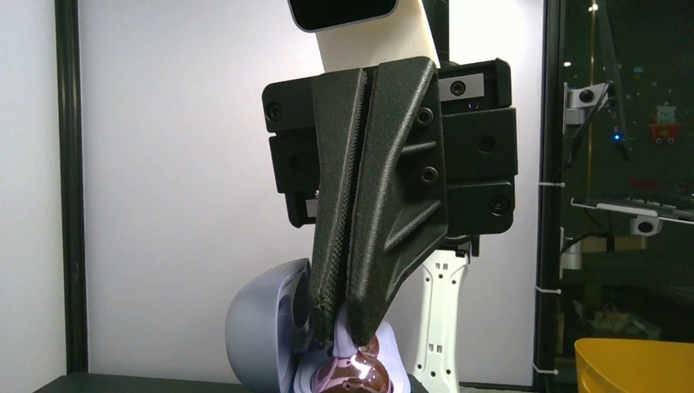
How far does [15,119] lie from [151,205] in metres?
0.285

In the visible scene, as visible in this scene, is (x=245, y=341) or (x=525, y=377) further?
(x=525, y=377)

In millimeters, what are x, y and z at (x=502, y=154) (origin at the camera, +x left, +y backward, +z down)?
(-58, -134, -17)

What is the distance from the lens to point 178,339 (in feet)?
2.529

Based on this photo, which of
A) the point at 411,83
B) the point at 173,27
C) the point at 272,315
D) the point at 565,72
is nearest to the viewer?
the point at 272,315

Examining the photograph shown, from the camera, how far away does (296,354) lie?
0.078 metres

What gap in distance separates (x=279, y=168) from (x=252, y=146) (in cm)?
61.5

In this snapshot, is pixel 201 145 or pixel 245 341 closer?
pixel 245 341

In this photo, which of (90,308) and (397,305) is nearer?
(397,305)

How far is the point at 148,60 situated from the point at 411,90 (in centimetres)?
83.3

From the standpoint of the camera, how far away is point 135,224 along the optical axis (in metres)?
0.779

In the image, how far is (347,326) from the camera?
0.081 metres

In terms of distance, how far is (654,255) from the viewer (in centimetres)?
70.0

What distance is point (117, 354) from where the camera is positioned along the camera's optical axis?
79.1cm

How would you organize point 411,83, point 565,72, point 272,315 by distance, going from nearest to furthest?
point 272,315 → point 411,83 → point 565,72

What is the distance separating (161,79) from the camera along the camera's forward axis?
75.6 cm

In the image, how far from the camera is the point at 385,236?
9.0cm

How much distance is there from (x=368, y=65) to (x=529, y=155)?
25.51 inches

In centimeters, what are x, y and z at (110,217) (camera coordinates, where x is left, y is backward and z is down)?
(53.3, -78.6, 4.0)

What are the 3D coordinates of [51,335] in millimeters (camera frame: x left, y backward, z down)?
(641, -755, 292)

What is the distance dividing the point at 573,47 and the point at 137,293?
102.3 centimetres

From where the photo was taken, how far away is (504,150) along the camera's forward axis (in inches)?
5.26

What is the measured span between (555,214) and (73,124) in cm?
102.2
